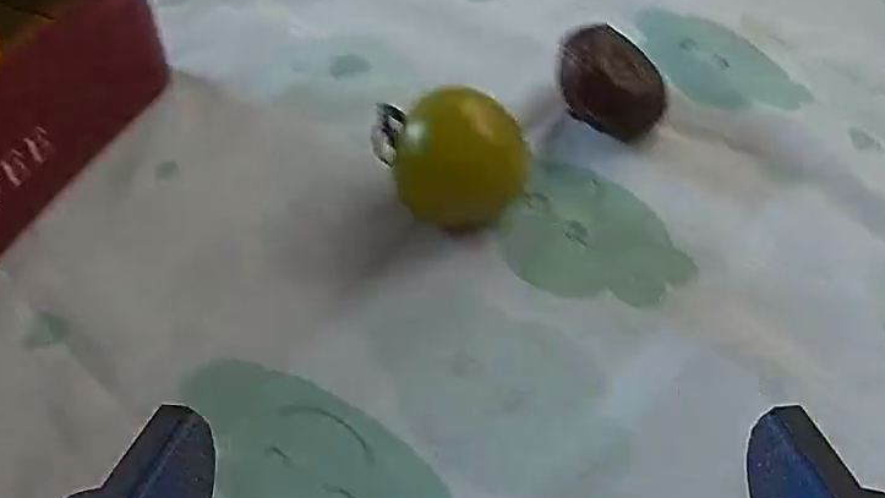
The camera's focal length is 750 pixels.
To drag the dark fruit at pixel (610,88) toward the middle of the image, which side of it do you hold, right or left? left
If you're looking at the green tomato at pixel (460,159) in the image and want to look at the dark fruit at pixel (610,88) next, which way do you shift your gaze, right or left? right
